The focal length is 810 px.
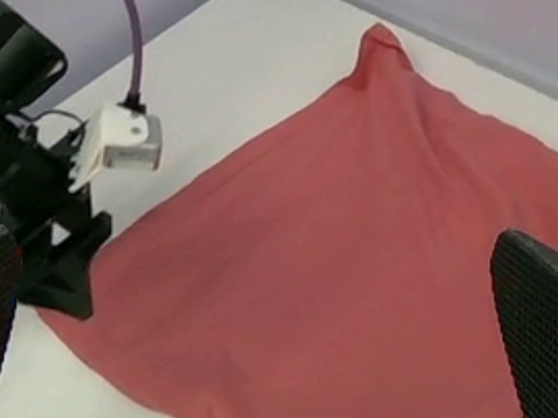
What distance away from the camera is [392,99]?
33.72 inches

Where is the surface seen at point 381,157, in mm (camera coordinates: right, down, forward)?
(104, -54, 822)

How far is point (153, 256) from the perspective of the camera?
80.5 centimetres

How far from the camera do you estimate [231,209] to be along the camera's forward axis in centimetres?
82.6

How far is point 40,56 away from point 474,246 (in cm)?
41.2

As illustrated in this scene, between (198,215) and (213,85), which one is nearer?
(198,215)

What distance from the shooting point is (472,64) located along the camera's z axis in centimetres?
89.6

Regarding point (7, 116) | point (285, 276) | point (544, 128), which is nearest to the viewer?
point (7, 116)

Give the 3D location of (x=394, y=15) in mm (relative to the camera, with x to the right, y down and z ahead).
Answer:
(140, -237, 970)

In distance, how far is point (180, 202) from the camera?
846 millimetres

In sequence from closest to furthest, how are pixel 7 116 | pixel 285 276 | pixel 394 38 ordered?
pixel 7 116 → pixel 285 276 → pixel 394 38

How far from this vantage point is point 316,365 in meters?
0.69

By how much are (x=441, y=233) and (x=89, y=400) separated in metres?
0.35

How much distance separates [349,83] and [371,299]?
0.921 ft

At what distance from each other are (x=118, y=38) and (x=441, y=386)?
62.2 centimetres

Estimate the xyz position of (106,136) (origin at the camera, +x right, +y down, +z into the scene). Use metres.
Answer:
(-0.124, -0.052, 0.574)

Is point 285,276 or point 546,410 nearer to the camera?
point 546,410

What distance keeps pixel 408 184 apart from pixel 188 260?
22.8cm

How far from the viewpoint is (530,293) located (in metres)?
0.13

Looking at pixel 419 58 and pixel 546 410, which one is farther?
pixel 419 58

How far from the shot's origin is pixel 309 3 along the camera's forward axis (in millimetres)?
1021

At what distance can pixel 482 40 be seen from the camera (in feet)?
2.95

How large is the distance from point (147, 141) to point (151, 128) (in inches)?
0.46
